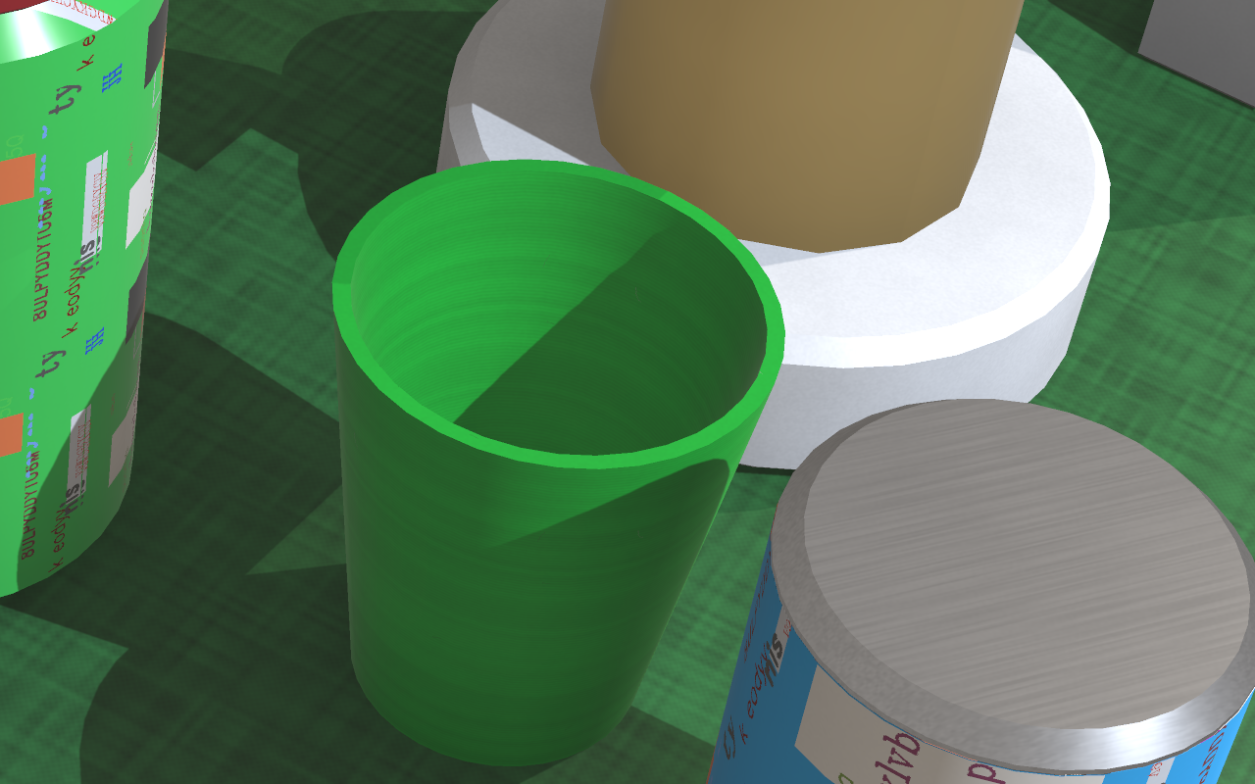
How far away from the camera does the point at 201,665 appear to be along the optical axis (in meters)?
0.619

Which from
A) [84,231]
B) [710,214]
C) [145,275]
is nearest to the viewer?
[84,231]

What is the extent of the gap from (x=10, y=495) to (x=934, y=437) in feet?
0.549

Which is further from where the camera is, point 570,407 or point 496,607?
point 570,407

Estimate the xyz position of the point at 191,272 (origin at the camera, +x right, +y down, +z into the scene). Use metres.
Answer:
(-0.086, -0.023, 0.693)

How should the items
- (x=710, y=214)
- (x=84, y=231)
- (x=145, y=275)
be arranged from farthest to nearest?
(x=710, y=214) > (x=145, y=275) > (x=84, y=231)

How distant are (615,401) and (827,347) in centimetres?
5.2

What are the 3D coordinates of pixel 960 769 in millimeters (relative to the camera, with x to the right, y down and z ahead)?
(46, 52, 490)

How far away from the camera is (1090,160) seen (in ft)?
2.312

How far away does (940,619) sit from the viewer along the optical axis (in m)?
0.500

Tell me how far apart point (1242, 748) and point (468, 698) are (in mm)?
147

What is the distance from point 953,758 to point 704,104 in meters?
0.199

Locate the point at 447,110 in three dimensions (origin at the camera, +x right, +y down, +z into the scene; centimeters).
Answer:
(-3.5, -5.6, 69.5)

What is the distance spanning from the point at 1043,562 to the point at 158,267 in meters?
0.242

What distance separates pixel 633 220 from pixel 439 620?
7.6 centimetres

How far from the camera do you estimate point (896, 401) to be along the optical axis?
2.180 ft

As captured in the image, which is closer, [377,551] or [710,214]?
[377,551]

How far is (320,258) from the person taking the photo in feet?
2.301

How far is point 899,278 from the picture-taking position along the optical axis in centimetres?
66.9

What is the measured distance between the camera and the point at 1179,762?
0.496 meters

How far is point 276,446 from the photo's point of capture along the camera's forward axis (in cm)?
66.1

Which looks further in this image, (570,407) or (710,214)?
(710,214)

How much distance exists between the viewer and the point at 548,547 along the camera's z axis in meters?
0.563
